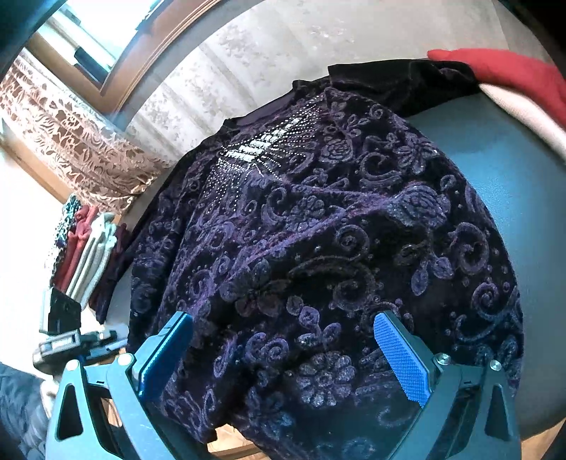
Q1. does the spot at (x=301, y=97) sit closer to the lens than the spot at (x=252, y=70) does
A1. yes

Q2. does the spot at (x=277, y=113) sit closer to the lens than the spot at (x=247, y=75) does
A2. yes

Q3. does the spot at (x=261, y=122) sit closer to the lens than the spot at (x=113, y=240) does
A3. yes

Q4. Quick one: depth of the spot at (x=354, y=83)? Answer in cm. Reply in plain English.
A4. 23.6 centimetres.

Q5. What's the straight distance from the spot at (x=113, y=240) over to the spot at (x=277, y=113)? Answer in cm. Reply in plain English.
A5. Estimated: 50.3 centimetres.

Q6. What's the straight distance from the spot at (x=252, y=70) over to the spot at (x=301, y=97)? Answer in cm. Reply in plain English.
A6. roughly 21.2 centimetres

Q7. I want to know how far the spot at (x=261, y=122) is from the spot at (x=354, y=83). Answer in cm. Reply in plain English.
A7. About 19.1 centimetres, straight-line.

